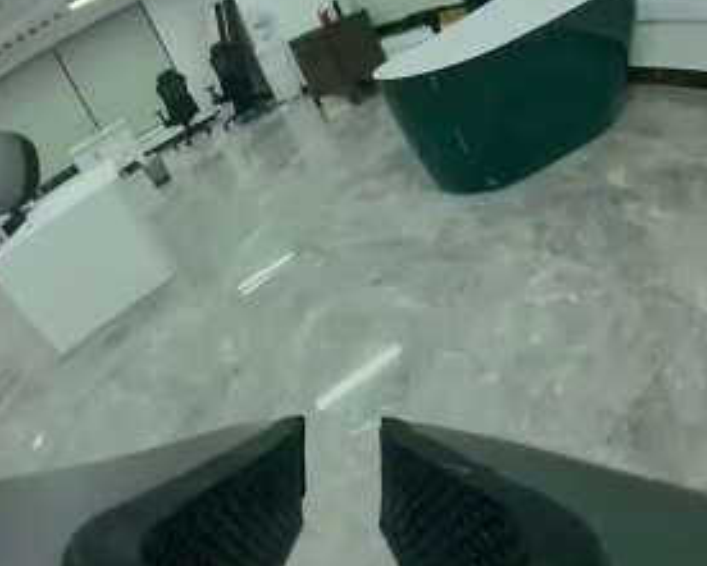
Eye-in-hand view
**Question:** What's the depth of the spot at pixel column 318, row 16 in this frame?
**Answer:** 308.0 cm

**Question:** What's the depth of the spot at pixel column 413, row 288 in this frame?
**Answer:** 113.6 cm

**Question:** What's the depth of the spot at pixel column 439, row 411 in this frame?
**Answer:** 81.4 cm

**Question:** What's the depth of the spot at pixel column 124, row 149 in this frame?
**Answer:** 481.0 cm

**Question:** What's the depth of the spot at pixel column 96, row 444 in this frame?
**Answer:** 107.8 cm

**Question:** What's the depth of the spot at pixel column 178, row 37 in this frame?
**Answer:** 504.2 cm

